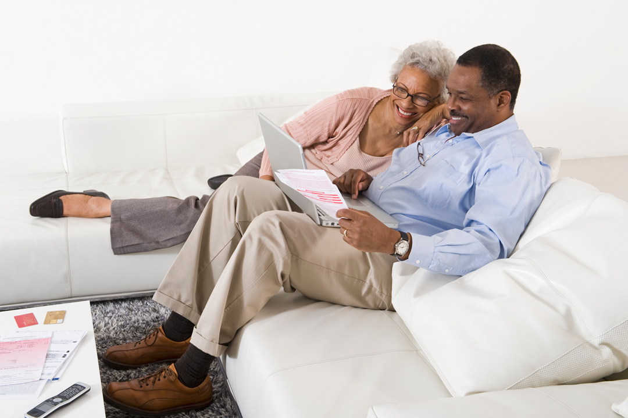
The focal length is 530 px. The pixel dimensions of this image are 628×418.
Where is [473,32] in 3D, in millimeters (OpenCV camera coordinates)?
(1010, -1115, 3328)

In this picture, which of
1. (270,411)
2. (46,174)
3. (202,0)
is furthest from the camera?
(202,0)

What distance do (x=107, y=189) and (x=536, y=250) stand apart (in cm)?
169

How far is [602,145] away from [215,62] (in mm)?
2468

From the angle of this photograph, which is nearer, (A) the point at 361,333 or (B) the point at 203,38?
(A) the point at 361,333

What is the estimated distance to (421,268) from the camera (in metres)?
1.25

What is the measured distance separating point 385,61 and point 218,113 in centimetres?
81

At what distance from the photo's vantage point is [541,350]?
37.3 inches

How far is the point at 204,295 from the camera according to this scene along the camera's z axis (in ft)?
4.90

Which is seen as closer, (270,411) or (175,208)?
(270,411)

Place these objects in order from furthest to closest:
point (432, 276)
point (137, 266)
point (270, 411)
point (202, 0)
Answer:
point (202, 0) > point (137, 266) > point (432, 276) > point (270, 411)

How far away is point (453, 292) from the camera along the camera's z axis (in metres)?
1.09

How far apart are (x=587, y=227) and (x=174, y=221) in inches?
52.1

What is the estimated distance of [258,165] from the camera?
6.93 ft

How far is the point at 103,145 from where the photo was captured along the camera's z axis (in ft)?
7.70

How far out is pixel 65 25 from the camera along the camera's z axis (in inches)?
114

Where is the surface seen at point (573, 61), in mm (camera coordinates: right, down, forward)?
(1584, -899, 3215)

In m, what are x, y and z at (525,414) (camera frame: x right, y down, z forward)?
(0.31, 0.30, 0.78)

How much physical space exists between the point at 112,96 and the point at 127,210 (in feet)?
4.93

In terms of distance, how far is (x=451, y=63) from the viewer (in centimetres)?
170

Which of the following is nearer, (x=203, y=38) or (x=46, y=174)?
(x=46, y=174)

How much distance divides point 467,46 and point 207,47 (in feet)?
5.36

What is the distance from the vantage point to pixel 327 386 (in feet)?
3.36
